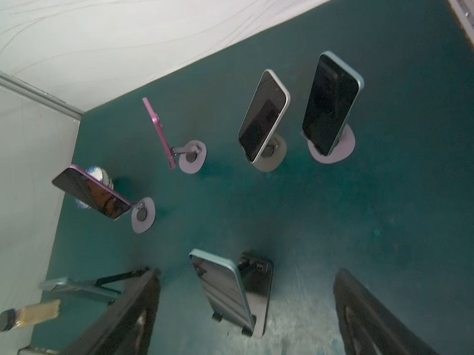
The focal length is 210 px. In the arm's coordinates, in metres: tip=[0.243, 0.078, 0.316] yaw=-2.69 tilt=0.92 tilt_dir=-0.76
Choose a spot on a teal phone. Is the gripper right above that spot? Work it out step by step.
Teal phone: pixel (218, 273)
Spot straight below the gripper: (320, 263)
Offset right in the image ~ -0.109 m
Offset up in the image ~ -0.009 m
Image right, in the arm's axes = (cos(yaw), sin(yaw)) = (cos(-2.69), sin(-2.69)) = (-0.900, -0.436)
Image up, in the arm's axes = (-sin(yaw), cos(yaw)) = (0.436, -0.900)
Move = offset right * image right + offset up * image up = -0.109 * (-0.900, -0.436) + (-0.009) * (0.436, -0.900) = (0.094, 0.056) m
Target = tip + move = (0.243, 0.078) + (0.094, 0.056) = (0.337, 0.134) m
Length of the move = sqrt(0.094**2 + 0.056**2) = 0.109 m
Lined up (within 0.02 m)? 0.109 >= 0.02, so no
